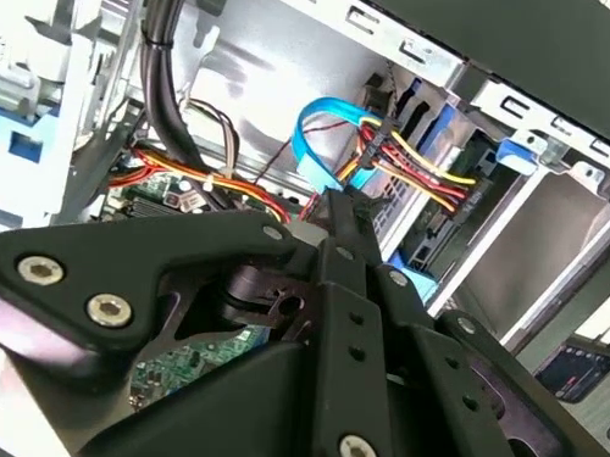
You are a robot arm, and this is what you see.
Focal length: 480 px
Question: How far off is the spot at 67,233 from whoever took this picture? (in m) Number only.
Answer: 0.080

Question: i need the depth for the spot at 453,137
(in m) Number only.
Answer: 0.227

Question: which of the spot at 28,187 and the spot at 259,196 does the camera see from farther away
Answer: spot at 259,196

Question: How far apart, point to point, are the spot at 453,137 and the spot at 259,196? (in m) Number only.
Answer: 0.115

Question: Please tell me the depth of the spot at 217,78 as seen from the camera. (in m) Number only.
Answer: 0.337

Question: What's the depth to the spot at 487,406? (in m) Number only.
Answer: 0.085

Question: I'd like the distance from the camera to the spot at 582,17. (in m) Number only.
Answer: 0.168

